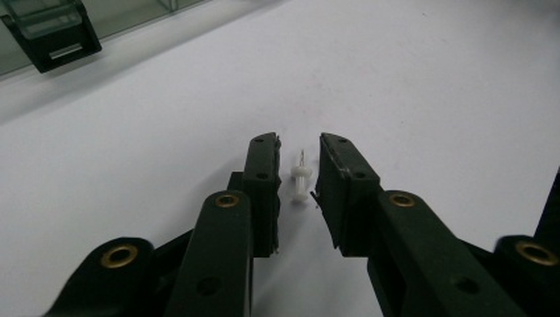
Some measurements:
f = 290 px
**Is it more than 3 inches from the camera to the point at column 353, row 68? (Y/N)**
Y.

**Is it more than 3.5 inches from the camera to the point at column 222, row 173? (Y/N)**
Y.

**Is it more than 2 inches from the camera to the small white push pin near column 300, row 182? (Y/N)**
Y.

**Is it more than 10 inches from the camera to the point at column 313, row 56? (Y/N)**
N.

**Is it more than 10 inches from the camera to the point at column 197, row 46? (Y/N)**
N.

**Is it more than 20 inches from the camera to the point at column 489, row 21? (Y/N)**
N.

